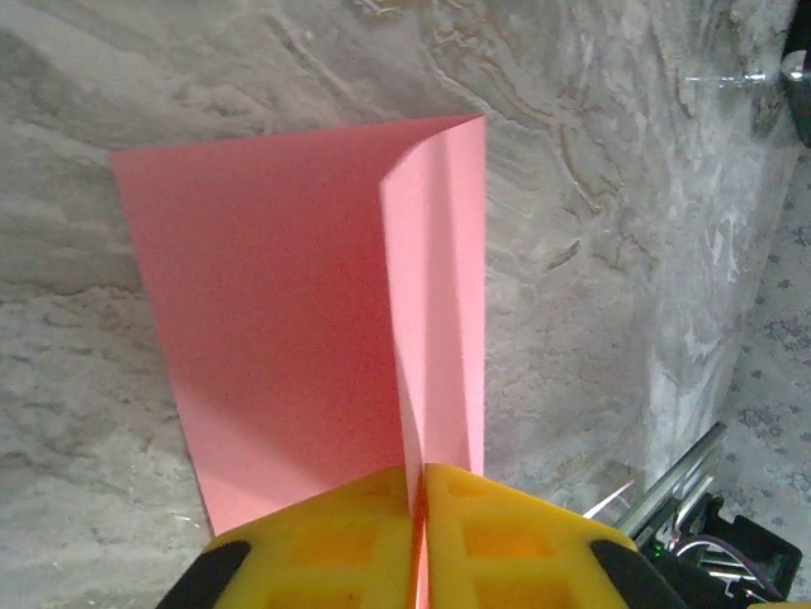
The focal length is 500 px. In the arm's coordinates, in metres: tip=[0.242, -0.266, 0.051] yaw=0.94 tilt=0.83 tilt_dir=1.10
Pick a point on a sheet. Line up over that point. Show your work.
Sheet: at (266, 305)
Where the gripper would land: (316, 428)
Gap right in the image ~ -0.008 m
Gap up in the image ~ 0.031 m
Image right, in the arm's axes = (cos(yaw), sin(yaw)) = (cos(0.94), sin(0.94)) = (0.590, 0.808)
Image up, in the arm's axes = (-sin(yaw), cos(yaw)) = (-0.808, 0.590)
Move = gap right * image right + gap up * image up = -0.008 * (0.590, 0.808) + 0.031 * (-0.808, 0.590) = (-0.030, 0.012) m
New position = tip + move = (0.242, -0.266) + (-0.030, 0.012) = (0.212, -0.254) m
Length of the move = sqrt((-0.030)**2 + 0.012**2) = 0.032 m
Lined up already (within 0.02 m)? 0.032 >= 0.02, so no
